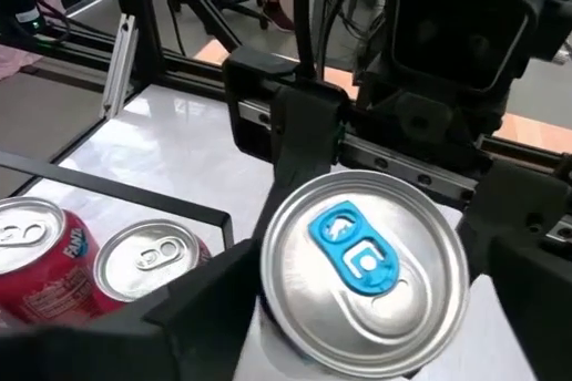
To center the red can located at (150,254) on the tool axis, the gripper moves 114mm to the left and 44mm down.
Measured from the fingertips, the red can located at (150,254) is 148mm away.
